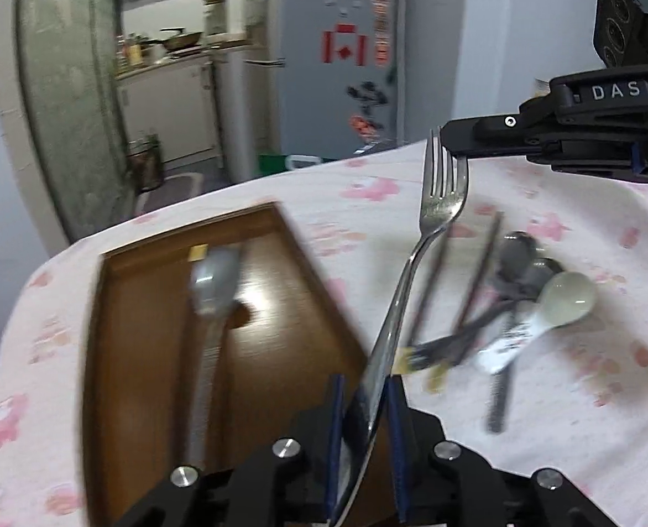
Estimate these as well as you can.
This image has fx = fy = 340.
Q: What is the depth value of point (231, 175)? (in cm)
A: It's roughly 164.4 centimetres from the lens.
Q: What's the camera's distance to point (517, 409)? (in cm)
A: It's about 16.5 centimetres away.
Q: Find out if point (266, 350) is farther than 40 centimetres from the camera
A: No
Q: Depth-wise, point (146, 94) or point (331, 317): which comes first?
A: point (331, 317)
